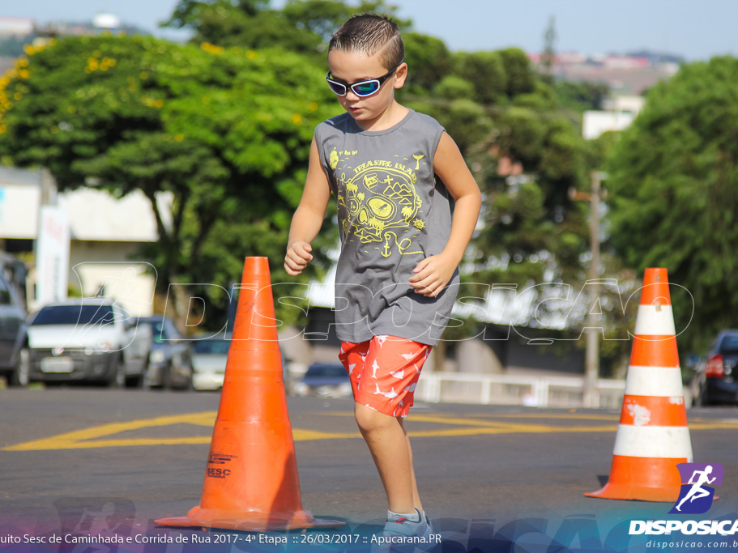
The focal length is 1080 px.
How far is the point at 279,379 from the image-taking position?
4653 mm

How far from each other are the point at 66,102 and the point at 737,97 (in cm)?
1940

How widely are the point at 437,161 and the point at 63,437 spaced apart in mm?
4971

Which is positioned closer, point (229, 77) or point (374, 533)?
point (374, 533)

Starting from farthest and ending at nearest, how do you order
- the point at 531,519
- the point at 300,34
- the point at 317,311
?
the point at 317,311
the point at 300,34
the point at 531,519

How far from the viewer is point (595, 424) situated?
1029 cm

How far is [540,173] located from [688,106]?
17010mm

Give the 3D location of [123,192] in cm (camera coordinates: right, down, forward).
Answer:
(-734, -252, 3235)

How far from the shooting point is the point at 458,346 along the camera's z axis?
5006cm

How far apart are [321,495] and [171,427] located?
3554 mm

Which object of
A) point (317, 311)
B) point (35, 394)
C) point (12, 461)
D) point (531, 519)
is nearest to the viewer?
point (531, 519)

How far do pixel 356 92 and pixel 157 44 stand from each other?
3170 centimetres

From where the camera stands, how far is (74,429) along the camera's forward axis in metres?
8.48

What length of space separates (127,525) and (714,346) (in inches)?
598

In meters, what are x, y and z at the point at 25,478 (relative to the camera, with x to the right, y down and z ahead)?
(-1.87, 1.10, 5.91)

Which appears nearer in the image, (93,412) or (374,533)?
(374,533)

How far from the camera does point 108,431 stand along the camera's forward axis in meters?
8.40

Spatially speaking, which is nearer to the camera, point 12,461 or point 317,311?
point 12,461

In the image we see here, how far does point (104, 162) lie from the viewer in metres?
31.3

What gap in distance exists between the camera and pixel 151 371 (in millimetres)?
20364

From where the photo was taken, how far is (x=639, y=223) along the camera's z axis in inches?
1264

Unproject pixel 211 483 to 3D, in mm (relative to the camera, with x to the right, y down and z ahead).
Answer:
(-648, 850, 4438)

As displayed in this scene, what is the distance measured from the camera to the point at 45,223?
27197 mm
